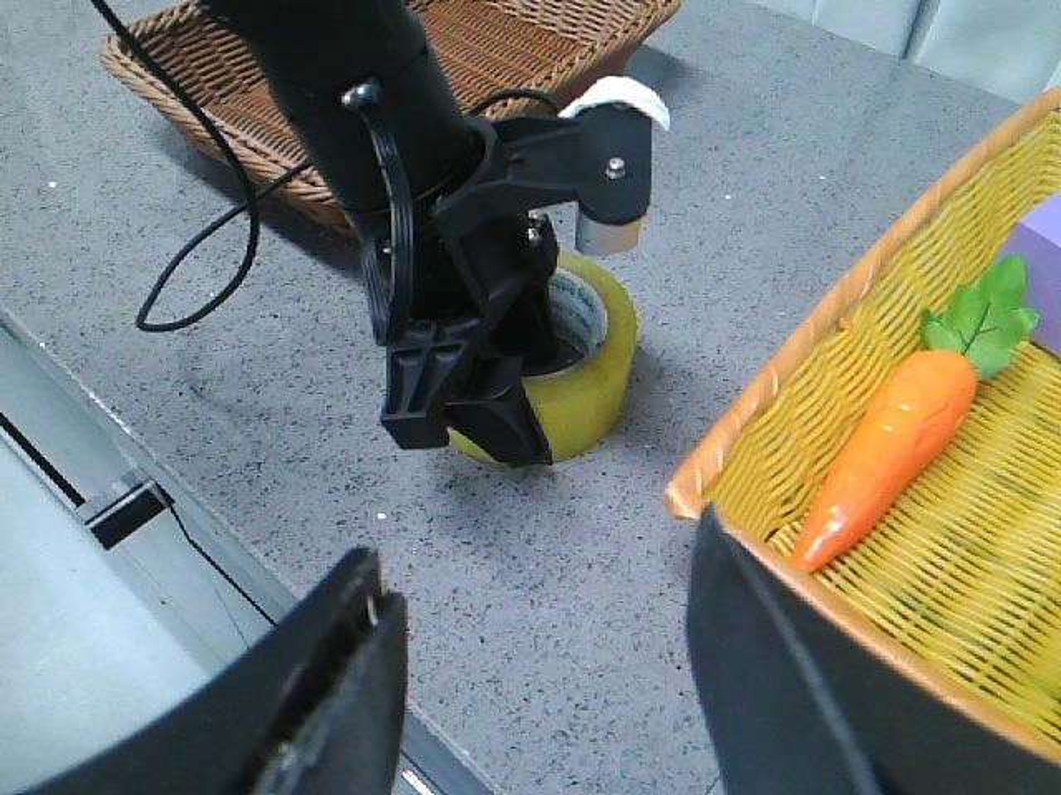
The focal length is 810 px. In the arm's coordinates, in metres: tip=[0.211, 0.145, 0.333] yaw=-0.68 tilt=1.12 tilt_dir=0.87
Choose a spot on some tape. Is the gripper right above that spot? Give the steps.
Tape: pixel (576, 401)
Going straight down, the gripper lands: below the image
Offset right in the image ≈ 0.024 m
Offset up in the image ≈ 0.189 m
Image right, in the arm's axes = (cos(yaw), sin(yaw)) = (cos(-0.68), sin(-0.68)) = (0.778, -0.629)
Image up, in the arm's axes = (-sin(yaw), cos(yaw)) = (0.629, 0.778)
Move = offset right × image right + offset up × image up = 0.024 × (0.778, -0.629) + 0.189 × (0.629, 0.778) = (0.138, 0.132) m
Goal = tip + move = (0.211, 0.145) + (0.138, 0.132) = (0.349, 0.277) m
Distance to move = √(0.138² + 0.132²) = 0.191 m
Lined up (within 0.02 m)? 0.191 ≥ 0.02, so no
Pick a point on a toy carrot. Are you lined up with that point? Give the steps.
Toy carrot: pixel (919, 409)
Going straight down, the gripper lands: below the image
Offset right in the image ≈ 0.179 m
Offset up in the image ≈ 0.189 m
Image right, in the arm's axes = (cos(yaw), sin(yaw)) = (cos(-0.68), sin(-0.68)) = (0.778, -0.629)
Image up, in the arm's axes = (-sin(yaw), cos(yaw)) = (0.629, 0.778)
Move = offset right × image right + offset up × image up = 0.179 × (0.778, -0.629) + 0.189 × (0.629, 0.778) = (0.258, 0.034) m
Goal = tip + move = (0.211, 0.145) + (0.258, 0.034) = (0.469, 0.179) m
Distance to move = √(0.258² + 0.034²) = 0.260 m
Lined up (within 0.02 m)? 0.260 ≥ 0.02, so no
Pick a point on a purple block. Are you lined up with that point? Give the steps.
Purple block: pixel (1036, 236)
Going straight down, the gripper lands: below the image
Offset right in the image ≈ 0.256 m
Offset up in the image ≈ 0.277 m
Image right, in the arm's axes = (cos(yaw), sin(yaw)) = (cos(-0.68), sin(-0.68)) = (0.778, -0.629)
Image up, in the arm's axes = (-sin(yaw), cos(yaw)) = (0.629, 0.778)
Move = offset right × image right + offset up × image up = 0.256 × (0.778, -0.629) + 0.277 × (0.629, 0.778) = (0.373, 0.054) m
Goal = tip + move = (0.211, 0.145) + (0.373, 0.054) = (0.584, 0.199) m
Distance to move = √(0.373² + 0.054²) = 0.377 m
Lined up (within 0.02 m)? 0.377 ≥ 0.02, so no
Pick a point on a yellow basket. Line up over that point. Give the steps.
Yellow basket: pixel (949, 592)
Going straight down, the gripper lands: below the image
Offset right in the image ≈ 0.182 m
Offset up in the image ≈ 0.118 m
Image right, in the arm's axes = (cos(yaw), sin(yaw)) = (cos(-0.68), sin(-0.68)) = (0.778, -0.629)
Image up, in the arm's axes = (-sin(yaw), cos(yaw)) = (0.629, 0.778)
Move = offset right × image right + offset up × image up = 0.182 × (0.778, -0.629) + 0.118 × (0.629, 0.778) = (0.216, -0.023) m
Goal = tip + move = (0.211, 0.145) + (0.216, -0.023) = (0.427, 0.122) m
Distance to move = √(0.216² + (-0.023)²) = 0.217 m
Lined up already (within 0.02 m)? 0.217 ≥ 0.02, so no
